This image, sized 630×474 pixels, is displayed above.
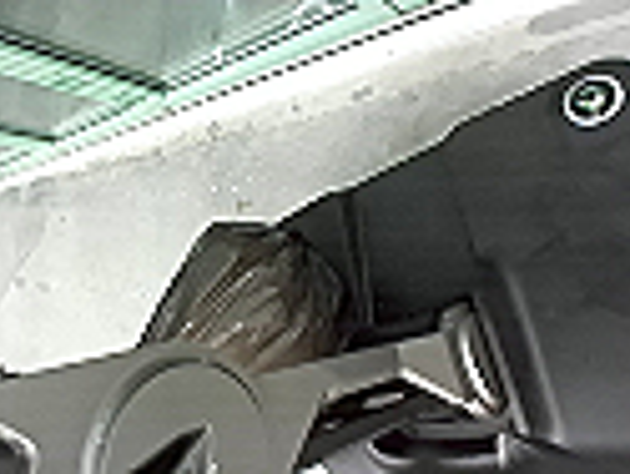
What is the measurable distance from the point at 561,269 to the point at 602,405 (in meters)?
0.144

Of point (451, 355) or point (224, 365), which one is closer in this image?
point (224, 365)

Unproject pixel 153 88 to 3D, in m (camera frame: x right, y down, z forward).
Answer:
(-0.522, -0.482, 1.454)

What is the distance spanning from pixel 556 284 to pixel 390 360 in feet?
0.745

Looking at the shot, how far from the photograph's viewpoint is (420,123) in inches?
36.38

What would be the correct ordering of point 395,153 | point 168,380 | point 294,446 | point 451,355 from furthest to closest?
point 395,153 > point 451,355 > point 294,446 > point 168,380

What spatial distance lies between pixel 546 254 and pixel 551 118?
16.0cm

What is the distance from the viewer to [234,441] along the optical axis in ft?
0.827

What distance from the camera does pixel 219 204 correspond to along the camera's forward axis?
1.379 metres

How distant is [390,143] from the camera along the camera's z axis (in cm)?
96.9

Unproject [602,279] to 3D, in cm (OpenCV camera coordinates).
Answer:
(30.4, 4.6, 49.5)

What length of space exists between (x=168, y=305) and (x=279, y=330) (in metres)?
0.135

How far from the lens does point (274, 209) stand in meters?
1.205

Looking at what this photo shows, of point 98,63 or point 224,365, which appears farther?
point 98,63

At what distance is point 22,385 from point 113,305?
5.857ft

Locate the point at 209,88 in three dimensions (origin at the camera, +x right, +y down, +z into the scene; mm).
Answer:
(-329, -462, 1402)

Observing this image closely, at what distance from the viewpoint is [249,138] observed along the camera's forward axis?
1297 mm

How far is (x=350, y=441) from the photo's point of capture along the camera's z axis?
0.393 metres

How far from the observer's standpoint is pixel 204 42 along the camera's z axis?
1.260 m

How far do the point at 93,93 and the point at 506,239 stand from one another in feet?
4.471

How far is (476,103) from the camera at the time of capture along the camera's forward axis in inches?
33.60

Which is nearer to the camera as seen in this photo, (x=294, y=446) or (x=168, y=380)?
(x=168, y=380)

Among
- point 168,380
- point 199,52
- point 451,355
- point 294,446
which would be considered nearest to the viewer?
point 168,380
